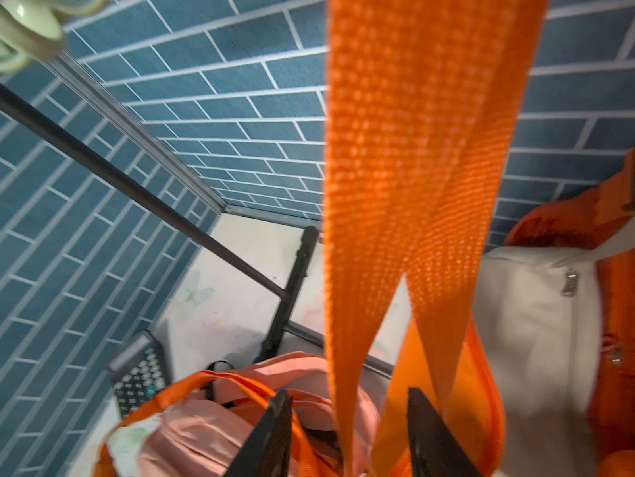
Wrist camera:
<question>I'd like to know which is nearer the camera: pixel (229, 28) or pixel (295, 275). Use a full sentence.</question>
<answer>Of pixel (229, 28) and pixel (295, 275), the one in front from the camera's view is pixel (229, 28).</answer>
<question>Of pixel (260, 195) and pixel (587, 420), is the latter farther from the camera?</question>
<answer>No.</answer>
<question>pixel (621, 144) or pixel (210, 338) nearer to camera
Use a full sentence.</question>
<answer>Between pixel (621, 144) and pixel (210, 338), the lens is nearest to pixel (621, 144).</answer>
